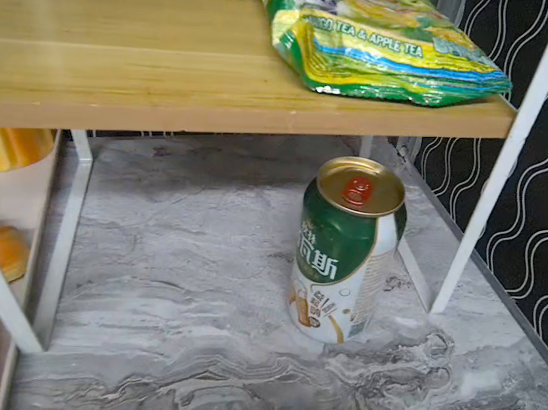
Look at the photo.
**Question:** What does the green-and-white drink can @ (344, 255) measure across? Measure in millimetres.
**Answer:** 59 millimetres.

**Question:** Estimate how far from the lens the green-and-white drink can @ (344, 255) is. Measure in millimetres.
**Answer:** 245 millimetres.

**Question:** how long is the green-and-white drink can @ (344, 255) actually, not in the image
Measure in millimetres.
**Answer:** 119 millimetres.

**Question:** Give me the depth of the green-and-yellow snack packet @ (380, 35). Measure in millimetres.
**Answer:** 214 millimetres.

